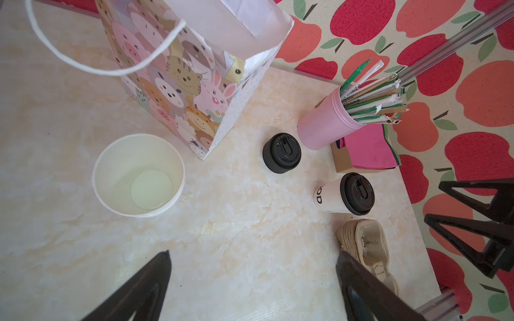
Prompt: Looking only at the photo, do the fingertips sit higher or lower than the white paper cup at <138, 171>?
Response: lower

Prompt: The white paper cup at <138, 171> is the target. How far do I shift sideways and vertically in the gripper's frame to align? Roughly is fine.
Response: 17 cm to the left, 5 cm down

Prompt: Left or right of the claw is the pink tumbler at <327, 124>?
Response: right

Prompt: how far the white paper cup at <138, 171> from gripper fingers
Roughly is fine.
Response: 25 cm

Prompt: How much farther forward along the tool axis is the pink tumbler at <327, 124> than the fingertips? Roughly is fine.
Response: 36 cm

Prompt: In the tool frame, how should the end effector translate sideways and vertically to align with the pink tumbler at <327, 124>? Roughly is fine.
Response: 18 cm to the right, 4 cm down

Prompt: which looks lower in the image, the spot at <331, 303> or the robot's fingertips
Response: the spot at <331, 303>

